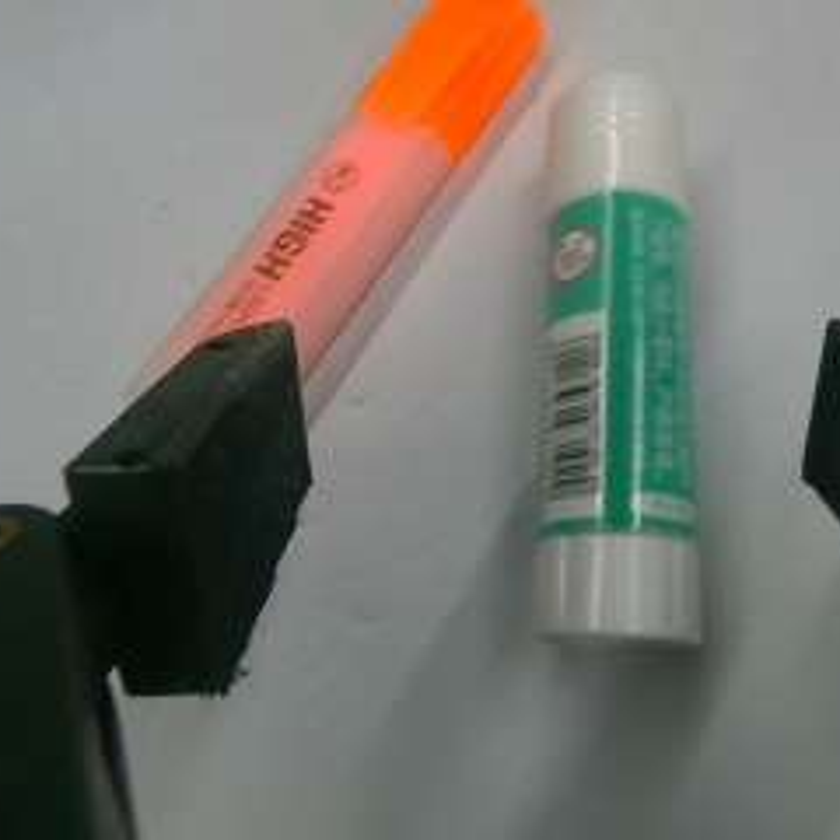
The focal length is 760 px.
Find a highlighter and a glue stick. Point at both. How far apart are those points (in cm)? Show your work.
Highlighter: at (355, 211), depth ≈ 14.5 cm
Glue stick: at (617, 369), depth ≈ 11.5 cm
Gap across the image ≈ 5.6 cm
Depth gap = 14.5 - 11.5 = 3.0 cm
Total distance = sqrt(gap across the image^2 + depth gap^2) = sqrt(5.6^2 + 3.0^2) = 6.4 cm
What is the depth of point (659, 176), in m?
0.128
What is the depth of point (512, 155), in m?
0.161
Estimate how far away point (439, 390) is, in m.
0.145
